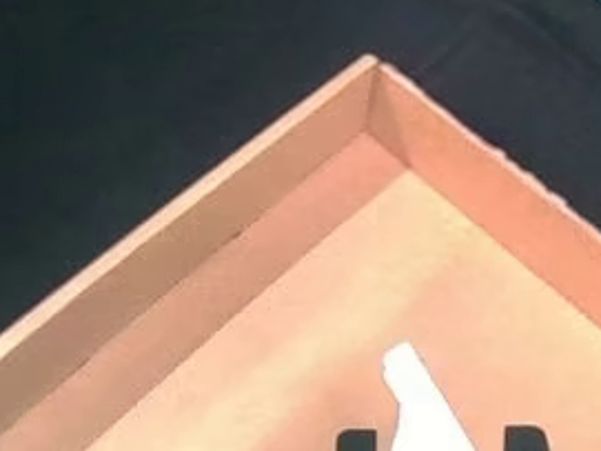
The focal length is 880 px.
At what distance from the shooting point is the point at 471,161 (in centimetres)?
29.5

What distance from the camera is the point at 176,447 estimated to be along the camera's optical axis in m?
0.272

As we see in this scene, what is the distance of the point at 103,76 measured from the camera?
33.8 cm

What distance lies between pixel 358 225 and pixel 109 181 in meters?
0.090

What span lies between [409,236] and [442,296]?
0.082 feet

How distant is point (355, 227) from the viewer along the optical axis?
0.312 m

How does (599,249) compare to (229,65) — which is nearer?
(599,249)

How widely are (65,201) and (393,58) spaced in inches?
5.47

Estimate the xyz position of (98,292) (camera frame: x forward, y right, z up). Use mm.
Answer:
(261, -58, -19)

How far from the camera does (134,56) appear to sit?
34.4cm

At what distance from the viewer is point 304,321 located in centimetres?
29.4

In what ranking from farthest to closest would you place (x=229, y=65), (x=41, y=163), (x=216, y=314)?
(x=229, y=65) > (x=41, y=163) > (x=216, y=314)

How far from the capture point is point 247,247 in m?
0.306

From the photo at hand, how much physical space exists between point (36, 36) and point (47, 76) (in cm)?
2.1

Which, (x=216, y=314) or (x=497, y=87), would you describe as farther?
(x=497, y=87)

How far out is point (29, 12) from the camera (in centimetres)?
35.0

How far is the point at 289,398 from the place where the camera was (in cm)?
28.1

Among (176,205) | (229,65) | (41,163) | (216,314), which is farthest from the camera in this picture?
(229,65)

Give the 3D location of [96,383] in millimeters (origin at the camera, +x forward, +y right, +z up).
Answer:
(280, -62, -48)

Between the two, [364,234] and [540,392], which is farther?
[364,234]

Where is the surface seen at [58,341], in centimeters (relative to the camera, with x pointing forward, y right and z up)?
(26.1, -6.9, -3.3)

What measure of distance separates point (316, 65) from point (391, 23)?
0.040 metres
